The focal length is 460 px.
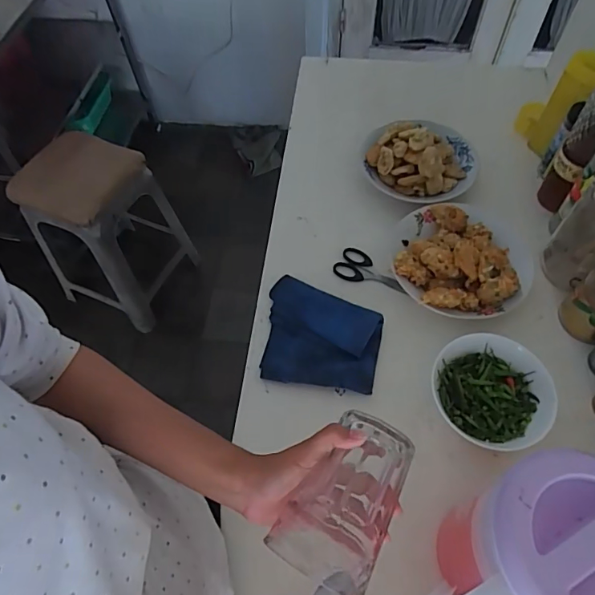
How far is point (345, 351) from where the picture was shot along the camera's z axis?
24.60 inches

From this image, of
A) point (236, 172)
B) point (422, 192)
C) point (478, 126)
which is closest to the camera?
point (422, 192)

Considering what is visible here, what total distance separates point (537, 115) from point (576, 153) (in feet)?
0.683

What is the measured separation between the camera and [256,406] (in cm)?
59.7

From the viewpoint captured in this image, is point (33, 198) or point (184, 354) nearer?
point (33, 198)

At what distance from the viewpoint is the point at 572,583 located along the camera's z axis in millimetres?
301

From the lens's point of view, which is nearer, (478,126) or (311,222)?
(311,222)

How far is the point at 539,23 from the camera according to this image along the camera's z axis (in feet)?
5.165

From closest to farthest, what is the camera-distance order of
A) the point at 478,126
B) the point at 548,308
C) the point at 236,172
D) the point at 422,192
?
the point at 548,308 → the point at 422,192 → the point at 478,126 → the point at 236,172

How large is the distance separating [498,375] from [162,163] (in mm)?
1701

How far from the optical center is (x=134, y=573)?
29.1 centimetres

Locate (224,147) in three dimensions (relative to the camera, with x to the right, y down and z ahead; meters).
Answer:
(-0.297, -0.609, 1.860)

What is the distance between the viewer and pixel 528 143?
0.840 meters

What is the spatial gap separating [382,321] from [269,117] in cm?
161.0

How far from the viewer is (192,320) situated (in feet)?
5.042

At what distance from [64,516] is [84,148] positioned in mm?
1183

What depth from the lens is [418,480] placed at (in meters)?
0.544

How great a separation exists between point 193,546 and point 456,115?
104.6 centimetres

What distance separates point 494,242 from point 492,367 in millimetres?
195

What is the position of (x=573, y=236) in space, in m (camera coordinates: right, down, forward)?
(0.384, -0.085, 0.639)

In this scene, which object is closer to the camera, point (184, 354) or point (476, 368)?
point (476, 368)

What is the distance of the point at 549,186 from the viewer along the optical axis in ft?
2.435

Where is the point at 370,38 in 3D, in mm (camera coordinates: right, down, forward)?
(273, -961, 1708)
